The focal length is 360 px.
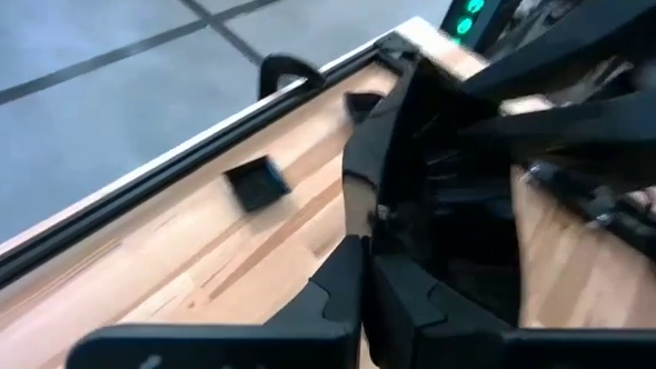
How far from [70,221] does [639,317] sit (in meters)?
0.668

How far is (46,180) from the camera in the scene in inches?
53.50

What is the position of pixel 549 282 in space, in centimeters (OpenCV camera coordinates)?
(27.9, 12.4, 44.0)

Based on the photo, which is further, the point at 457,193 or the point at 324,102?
the point at 324,102

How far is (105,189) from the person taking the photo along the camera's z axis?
16.16 inches

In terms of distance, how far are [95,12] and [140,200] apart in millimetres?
2103

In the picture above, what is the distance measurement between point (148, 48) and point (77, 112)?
53.4 centimetres

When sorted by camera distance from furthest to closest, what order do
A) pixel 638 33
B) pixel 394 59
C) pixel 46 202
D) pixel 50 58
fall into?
pixel 50 58 → pixel 46 202 → pixel 394 59 → pixel 638 33

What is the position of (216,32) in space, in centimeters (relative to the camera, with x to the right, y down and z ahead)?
(-63.1, -85.9, 206.2)

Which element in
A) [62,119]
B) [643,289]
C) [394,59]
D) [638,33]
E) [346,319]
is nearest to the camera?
[346,319]

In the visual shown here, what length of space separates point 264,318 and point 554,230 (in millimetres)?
406

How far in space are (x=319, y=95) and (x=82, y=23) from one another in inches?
77.30

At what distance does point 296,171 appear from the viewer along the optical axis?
1.553 ft

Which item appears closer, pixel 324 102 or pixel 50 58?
pixel 324 102

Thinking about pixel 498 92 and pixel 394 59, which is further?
pixel 394 59

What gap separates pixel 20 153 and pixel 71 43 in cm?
69.9

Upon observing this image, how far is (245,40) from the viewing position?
82.44 inches

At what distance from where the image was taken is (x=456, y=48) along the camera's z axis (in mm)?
702

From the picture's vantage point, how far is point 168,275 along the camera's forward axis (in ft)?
1.217

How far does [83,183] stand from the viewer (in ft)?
4.527

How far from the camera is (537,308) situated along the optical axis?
41.7 centimetres

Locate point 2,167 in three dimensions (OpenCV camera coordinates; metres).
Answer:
(-1.219, -0.064, 1.363)

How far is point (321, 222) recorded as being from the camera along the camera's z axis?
1.431ft
